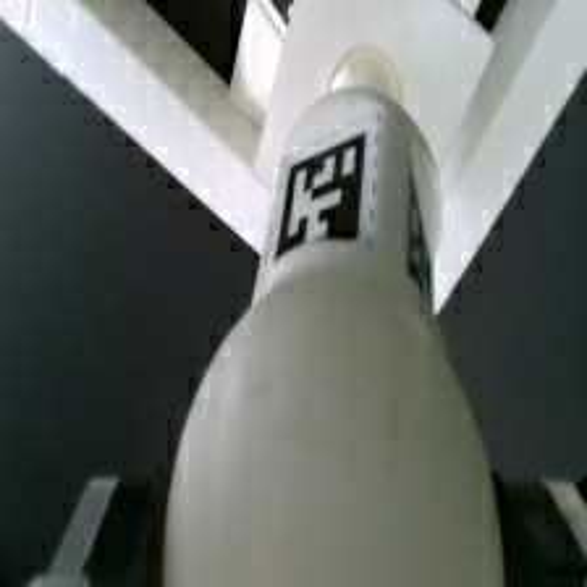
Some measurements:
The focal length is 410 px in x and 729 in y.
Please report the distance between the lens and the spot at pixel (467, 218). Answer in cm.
Approx. 18 centimetres
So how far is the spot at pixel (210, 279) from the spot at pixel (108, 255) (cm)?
Approx. 6 centimetres
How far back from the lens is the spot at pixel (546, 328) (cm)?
Approx. 23 centimetres
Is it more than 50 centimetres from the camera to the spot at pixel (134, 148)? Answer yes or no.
No
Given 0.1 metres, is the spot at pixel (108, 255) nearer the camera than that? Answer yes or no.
No
